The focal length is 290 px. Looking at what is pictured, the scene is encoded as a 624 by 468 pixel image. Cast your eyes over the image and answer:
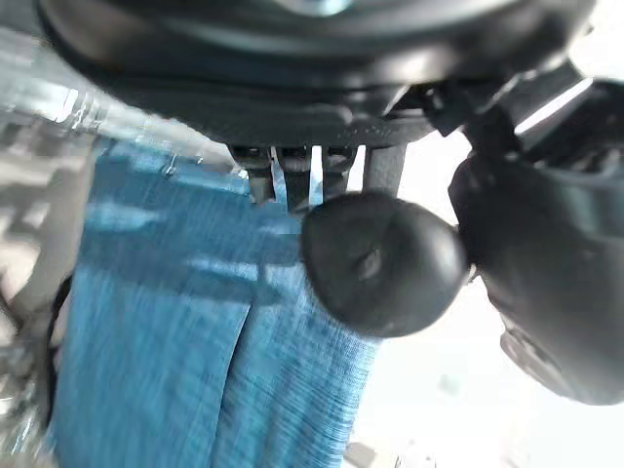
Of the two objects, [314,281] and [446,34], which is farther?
[314,281]

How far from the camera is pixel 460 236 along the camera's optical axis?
7.2 centimetres

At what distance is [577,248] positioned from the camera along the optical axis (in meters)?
0.05

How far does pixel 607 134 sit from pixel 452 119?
25 millimetres

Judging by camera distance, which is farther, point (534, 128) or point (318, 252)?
point (318, 252)

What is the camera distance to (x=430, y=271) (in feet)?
0.23

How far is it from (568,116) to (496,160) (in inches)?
0.49

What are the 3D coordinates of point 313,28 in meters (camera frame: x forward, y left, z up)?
(0.041, 0.002, 0.030)

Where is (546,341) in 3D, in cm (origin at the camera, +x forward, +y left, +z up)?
(6.3, -4.7, -2.1)

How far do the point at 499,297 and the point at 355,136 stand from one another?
51 millimetres

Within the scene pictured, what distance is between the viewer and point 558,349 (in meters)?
0.06

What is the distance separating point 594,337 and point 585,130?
38mm

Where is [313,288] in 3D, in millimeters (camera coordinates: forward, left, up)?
(82, 4, -13)

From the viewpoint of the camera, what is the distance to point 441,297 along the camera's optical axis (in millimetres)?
71

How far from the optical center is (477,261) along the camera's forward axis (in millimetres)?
72

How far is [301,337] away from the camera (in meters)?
0.24

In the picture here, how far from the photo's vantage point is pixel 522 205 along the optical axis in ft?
0.18

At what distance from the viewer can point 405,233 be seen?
2.74 inches

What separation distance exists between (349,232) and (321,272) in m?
0.01

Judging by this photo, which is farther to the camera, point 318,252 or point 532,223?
point 318,252

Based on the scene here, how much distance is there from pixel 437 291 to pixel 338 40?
0.06 meters
